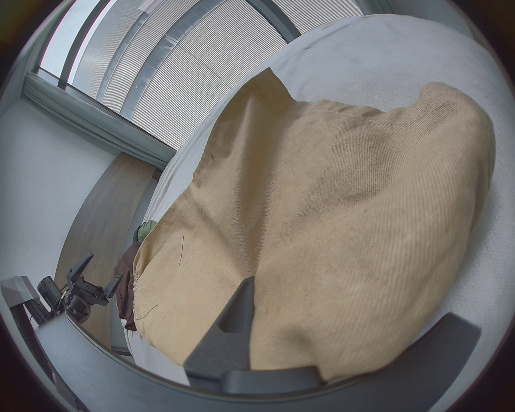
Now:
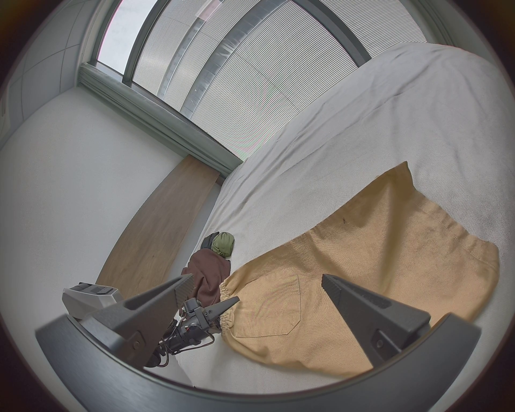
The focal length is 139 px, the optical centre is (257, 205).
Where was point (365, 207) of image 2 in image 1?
[228, 132]
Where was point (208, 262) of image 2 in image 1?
[134, 254]
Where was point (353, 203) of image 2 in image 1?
[217, 133]
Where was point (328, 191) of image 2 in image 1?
hidden
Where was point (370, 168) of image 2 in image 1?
hidden
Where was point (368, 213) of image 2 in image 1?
[232, 138]
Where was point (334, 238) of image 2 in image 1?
[207, 180]
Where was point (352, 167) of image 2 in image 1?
hidden
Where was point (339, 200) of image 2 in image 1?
hidden
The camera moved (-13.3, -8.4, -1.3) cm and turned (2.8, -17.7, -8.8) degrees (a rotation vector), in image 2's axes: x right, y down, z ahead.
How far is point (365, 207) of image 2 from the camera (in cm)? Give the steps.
In image 1: (228, 132)
Lens distortion: too large to triangulate
Depth by eye: about 17.4 cm
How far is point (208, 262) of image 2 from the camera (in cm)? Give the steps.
In image 1: (134, 254)
Lens distortion: too large to triangulate
Depth by eye: about 49.7 cm
